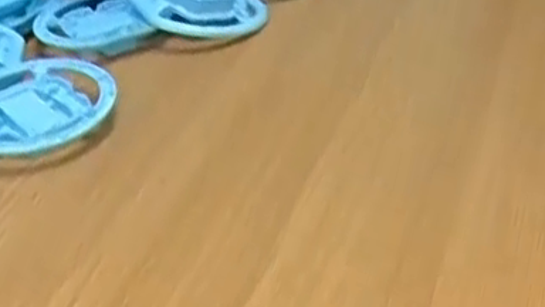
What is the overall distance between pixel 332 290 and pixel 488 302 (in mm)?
74

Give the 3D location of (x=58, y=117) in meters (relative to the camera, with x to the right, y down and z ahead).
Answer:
(-0.138, -0.024, 0.611)

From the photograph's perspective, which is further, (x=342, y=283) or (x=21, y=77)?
(x=21, y=77)

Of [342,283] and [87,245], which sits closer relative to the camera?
[342,283]

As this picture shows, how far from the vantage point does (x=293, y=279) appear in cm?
46.1

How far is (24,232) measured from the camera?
0.521 m

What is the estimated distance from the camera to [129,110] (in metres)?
0.643

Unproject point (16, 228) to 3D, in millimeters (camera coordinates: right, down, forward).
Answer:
(-142, 41, 525)

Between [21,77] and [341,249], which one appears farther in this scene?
[21,77]

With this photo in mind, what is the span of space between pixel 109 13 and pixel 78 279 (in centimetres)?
29.9

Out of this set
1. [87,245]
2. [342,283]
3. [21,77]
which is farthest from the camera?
[21,77]

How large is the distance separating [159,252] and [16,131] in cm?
15.3

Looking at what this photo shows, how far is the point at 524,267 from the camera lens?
0.459 m

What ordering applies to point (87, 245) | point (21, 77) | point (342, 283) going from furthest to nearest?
point (21, 77) > point (87, 245) > point (342, 283)

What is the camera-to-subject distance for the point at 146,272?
0.489 m

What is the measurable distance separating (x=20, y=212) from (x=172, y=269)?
0.343 ft

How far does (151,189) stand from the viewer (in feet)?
1.788

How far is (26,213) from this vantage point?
0.536 meters

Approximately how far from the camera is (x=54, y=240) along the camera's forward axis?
1.685 feet

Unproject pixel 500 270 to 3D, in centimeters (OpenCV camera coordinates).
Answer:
(11.3, 5.8, 46.0)

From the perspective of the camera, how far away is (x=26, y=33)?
711mm

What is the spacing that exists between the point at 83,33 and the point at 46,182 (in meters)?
0.185

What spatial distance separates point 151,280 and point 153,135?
162mm
